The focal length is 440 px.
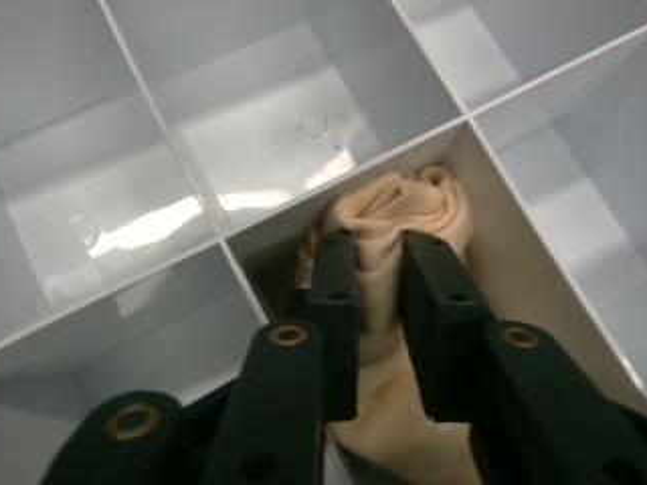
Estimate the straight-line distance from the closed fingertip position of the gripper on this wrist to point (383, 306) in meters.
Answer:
0.024

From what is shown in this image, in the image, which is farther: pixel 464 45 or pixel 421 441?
pixel 464 45

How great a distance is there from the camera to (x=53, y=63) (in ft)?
0.423

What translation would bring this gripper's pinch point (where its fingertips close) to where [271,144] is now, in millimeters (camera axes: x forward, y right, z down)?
(40, -31, -42)

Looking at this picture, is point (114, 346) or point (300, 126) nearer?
point (114, 346)

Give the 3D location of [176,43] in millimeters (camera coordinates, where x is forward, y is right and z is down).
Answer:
(144, -48, -65)

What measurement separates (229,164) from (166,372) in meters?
0.070

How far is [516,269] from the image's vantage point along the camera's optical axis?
11.0cm

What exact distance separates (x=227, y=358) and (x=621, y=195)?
14.1 centimetres

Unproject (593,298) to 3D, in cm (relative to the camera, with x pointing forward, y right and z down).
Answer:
(14.7, 9.2, 1.9)

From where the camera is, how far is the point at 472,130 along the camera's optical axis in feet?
0.327

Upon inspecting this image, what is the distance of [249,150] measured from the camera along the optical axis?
0.153 metres

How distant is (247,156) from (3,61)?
0.234ft

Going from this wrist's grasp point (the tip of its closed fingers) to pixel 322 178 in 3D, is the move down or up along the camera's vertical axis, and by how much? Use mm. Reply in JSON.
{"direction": "up", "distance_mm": 30}

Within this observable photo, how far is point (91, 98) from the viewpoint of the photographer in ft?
0.487

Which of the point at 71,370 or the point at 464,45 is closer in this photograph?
the point at 71,370

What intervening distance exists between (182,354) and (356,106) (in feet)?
0.337

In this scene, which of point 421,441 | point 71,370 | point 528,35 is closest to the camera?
point 421,441

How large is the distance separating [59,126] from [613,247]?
196 millimetres

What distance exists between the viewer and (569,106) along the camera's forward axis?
0.141 m

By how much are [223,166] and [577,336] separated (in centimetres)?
11.6

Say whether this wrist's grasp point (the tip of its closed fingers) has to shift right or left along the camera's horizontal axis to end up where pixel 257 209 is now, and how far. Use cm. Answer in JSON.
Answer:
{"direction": "left", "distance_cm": 3.5}

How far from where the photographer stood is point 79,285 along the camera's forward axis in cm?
14.0

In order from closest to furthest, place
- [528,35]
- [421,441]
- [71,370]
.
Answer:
1. [421,441]
2. [71,370]
3. [528,35]

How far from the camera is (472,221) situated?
112mm

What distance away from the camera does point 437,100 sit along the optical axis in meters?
0.107

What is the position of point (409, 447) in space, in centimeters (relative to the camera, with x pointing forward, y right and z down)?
(9.8, 1.9, 4.6)
